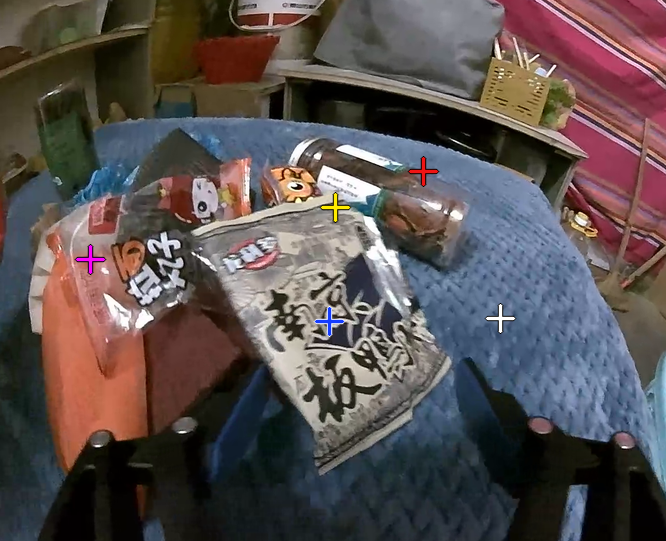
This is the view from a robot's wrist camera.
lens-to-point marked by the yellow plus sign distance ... 6.6 in.
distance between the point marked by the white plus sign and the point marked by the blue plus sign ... 4.7 in.
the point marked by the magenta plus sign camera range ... 4.3 in.
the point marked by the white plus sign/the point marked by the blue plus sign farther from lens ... The point marked by the white plus sign.
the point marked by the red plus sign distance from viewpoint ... 12.8 in.
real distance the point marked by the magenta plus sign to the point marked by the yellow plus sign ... 4.9 in.
